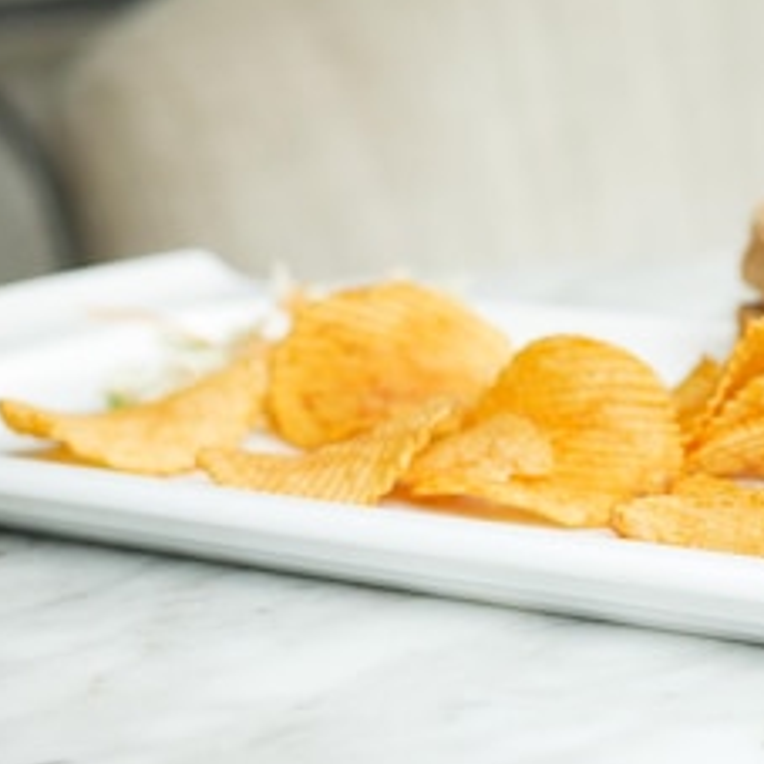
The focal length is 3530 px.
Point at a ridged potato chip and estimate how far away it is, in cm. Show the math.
Location: (156, 422)
Opposite edges: (11, 429), (260, 405)
Span in pixels = sqrt((260 - 11)**2 + (429 - 405)**2) = 250 px
Real span ~ 4.8 cm
Distance = focal length * real span / span in pixels = 3530 * 4.8 / 250 = 67.8 cm
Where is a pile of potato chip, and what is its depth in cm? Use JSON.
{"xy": [496, 422], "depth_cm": 64.9}
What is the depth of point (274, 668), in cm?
58.7
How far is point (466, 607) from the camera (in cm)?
61.6
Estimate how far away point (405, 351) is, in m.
0.715
